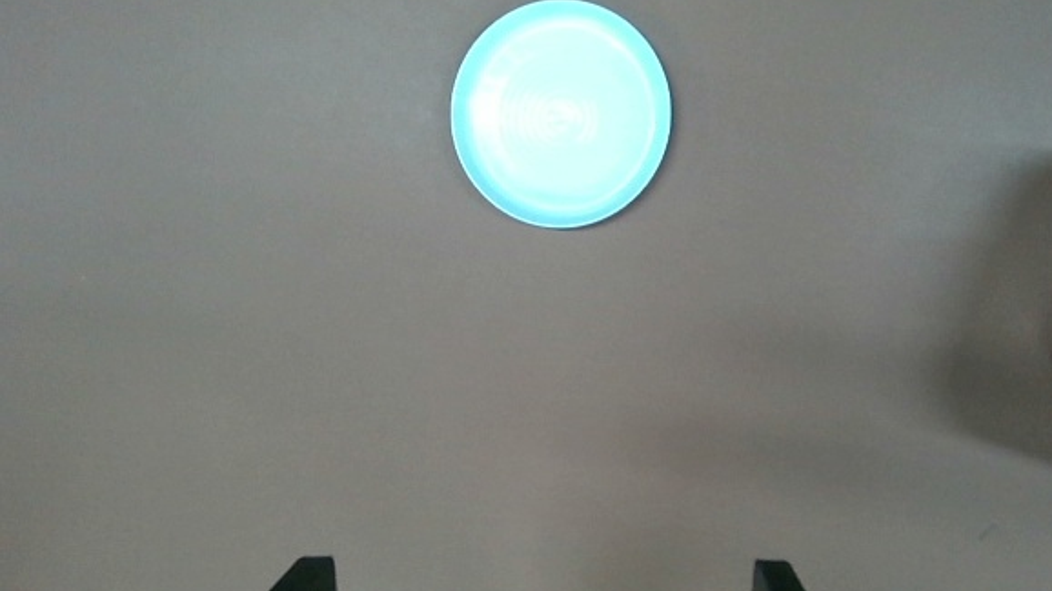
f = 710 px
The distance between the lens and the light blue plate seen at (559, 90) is 23.4 in.
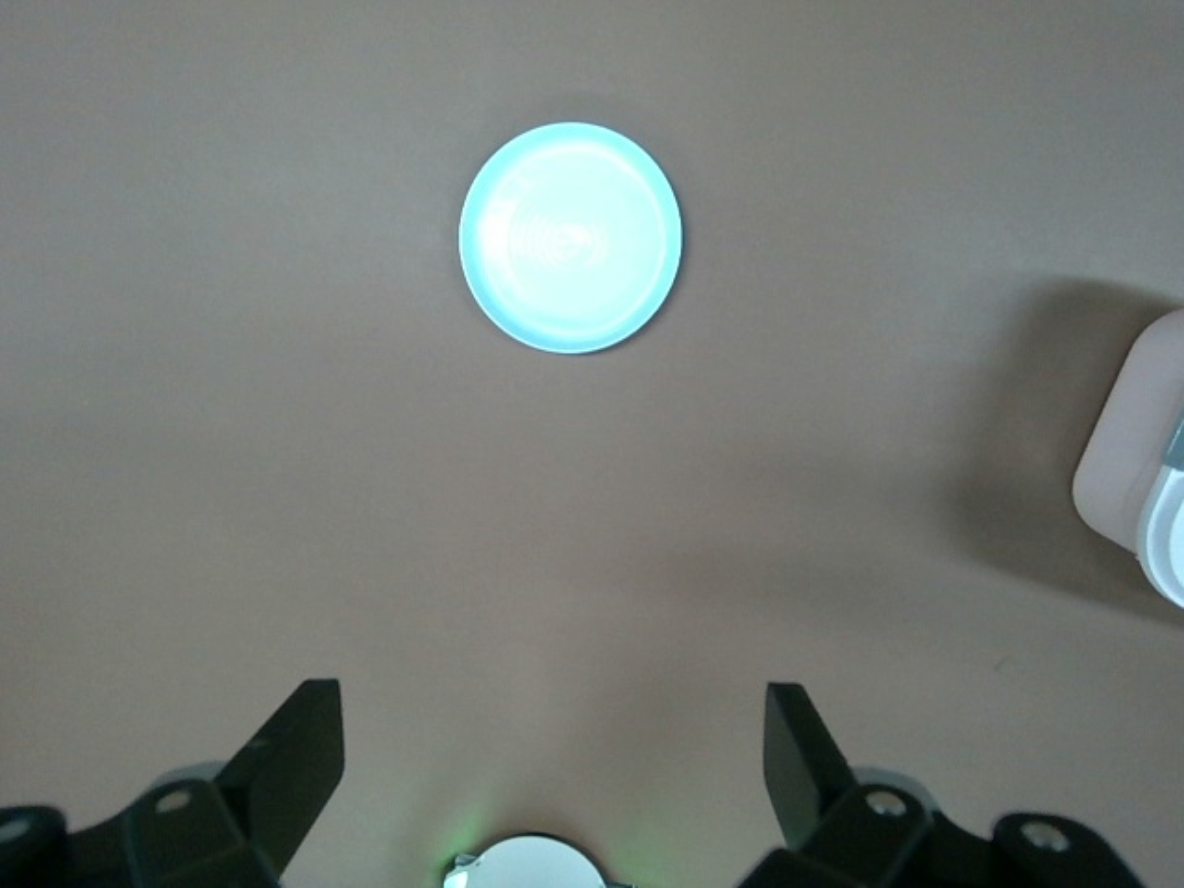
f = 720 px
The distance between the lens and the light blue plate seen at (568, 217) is 23.6 in.
